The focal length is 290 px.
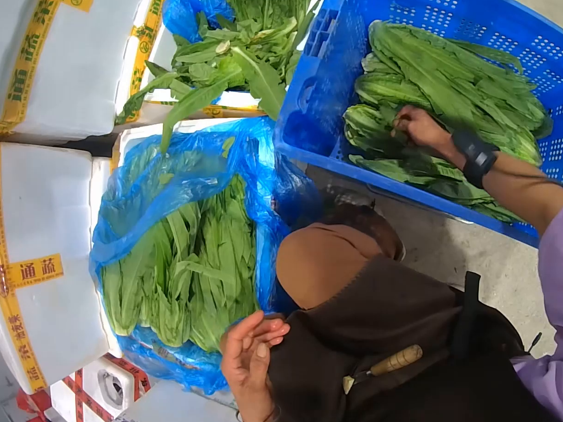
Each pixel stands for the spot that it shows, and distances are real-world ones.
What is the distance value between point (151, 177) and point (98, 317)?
46.7 centimetres

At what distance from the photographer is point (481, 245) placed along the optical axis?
0.67 metres

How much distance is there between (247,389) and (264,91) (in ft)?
1.63

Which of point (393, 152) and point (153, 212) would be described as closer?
point (153, 212)

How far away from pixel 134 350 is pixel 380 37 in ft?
3.40

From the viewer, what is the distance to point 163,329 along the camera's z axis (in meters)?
0.56

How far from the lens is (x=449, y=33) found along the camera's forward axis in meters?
0.44

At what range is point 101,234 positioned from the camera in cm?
56.0

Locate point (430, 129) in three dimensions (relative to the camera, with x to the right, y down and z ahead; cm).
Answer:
(23.8, -13.3, 40.1)

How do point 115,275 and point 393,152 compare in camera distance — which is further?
point 115,275

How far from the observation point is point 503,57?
1.273 ft

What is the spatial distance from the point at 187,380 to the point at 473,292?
0.66 m

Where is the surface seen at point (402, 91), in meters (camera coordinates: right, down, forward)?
(0.254, -0.256, 0.526)

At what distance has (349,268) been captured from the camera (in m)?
0.38

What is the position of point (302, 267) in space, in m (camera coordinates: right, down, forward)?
(0.027, 0.074, 0.363)

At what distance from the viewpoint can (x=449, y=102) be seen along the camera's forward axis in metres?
0.48

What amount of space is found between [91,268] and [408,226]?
88.0 cm

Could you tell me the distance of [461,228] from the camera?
68.6 centimetres

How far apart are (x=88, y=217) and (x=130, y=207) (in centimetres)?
14.5

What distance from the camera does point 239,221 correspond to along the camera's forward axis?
22.61 inches
